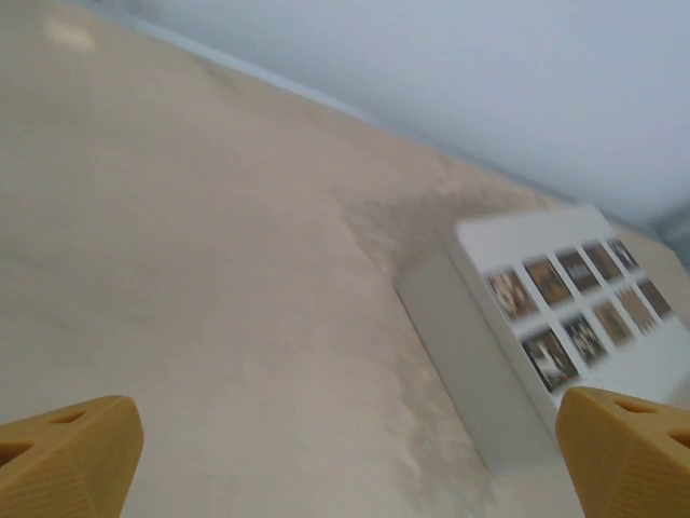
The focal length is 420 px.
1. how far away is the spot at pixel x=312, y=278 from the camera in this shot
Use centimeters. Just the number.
32.7
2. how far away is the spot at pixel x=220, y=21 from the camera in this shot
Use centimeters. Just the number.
46.9
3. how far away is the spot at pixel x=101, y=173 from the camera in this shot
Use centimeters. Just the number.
28.8
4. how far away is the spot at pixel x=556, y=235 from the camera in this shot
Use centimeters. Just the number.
36.9
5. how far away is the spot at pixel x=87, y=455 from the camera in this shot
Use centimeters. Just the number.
7.8
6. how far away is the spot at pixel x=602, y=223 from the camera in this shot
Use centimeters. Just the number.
42.9
